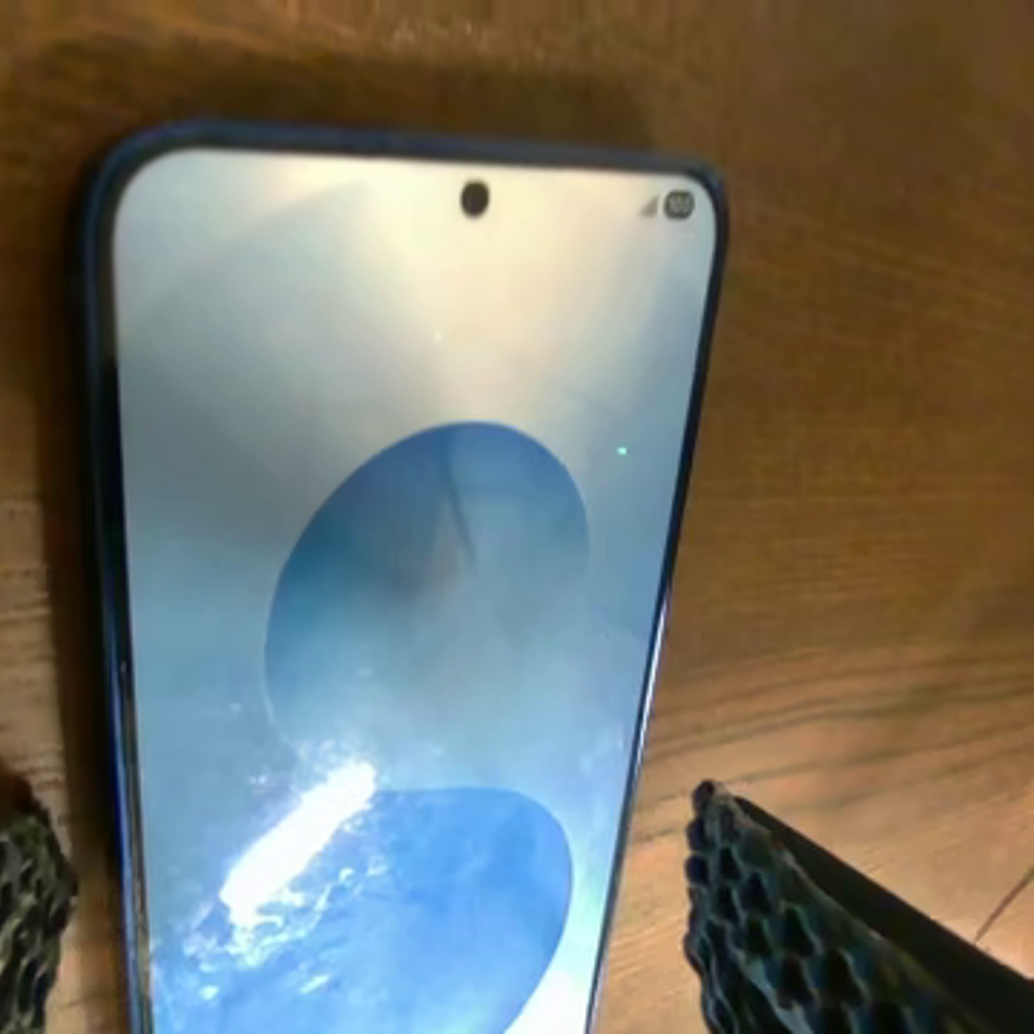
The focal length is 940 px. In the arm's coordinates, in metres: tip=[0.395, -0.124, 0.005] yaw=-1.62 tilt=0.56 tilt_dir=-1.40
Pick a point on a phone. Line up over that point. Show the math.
Phone: at (380, 934)
Where the gripper would land: (318, 789)
Gap right in the image: about 0.008 m
Gap up in the image: about -0.025 m
Image right, in the arm's axes = (cos(yaw), sin(yaw)) = (cos(-1.62), sin(-1.62)) = (-0.049, -0.999)
Image up, in the arm's axes = (-sin(yaw), cos(yaw)) = (0.999, -0.049)
Move = gap right * image right + gap up * image up = 0.008 * (-0.049, -0.999) + (-0.025) * (0.999, -0.049) = (-0.025, -0.007) m
Goal = tip + move = (0.395, -0.124) + (-0.025, -0.007) = (0.370, -0.131) m
Distance to move = sqrt((-0.025)^2 + (-0.007)^2) = 0.026 m
Lined up before the move (within 0.02 m)? 0.026 >= 0.02, so no
